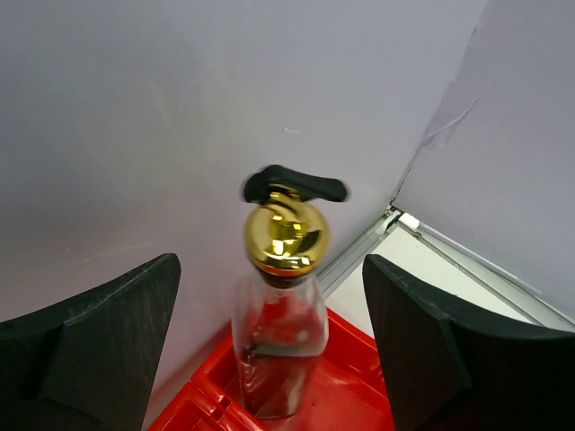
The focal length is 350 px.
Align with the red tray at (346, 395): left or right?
right
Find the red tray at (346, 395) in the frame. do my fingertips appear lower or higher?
higher
